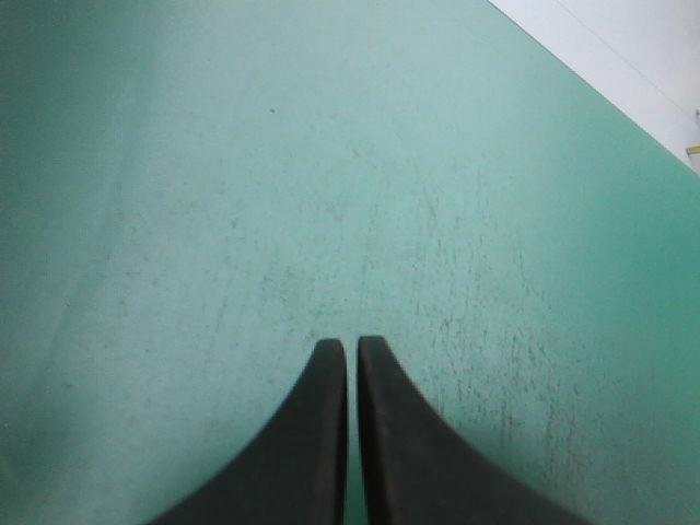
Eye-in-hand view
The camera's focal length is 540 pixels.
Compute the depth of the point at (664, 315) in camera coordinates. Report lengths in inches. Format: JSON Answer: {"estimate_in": 22.7}
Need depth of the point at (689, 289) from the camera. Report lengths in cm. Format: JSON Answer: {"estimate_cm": 63.1}
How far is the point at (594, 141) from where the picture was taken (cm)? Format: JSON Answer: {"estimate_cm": 60.6}
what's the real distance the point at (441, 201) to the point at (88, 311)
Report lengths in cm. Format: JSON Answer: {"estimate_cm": 26.8}
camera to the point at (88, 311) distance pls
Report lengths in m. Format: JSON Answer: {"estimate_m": 0.255}
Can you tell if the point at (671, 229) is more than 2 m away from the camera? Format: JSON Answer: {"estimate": false}
